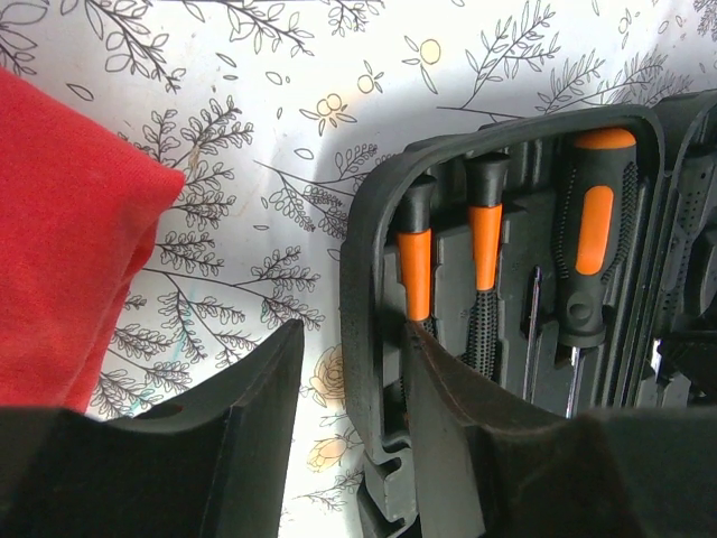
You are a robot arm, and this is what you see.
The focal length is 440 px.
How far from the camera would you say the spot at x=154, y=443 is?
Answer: The camera is 4.3 cm from the spot at x=154, y=443.
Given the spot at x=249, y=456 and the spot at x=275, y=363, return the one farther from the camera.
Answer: I think the spot at x=275, y=363.
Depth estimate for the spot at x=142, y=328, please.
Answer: It's 13.1 cm away.
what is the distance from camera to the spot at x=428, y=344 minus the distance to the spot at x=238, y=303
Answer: -2.5 cm.
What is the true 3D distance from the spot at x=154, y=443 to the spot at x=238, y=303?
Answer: That's roughly 10.2 cm.
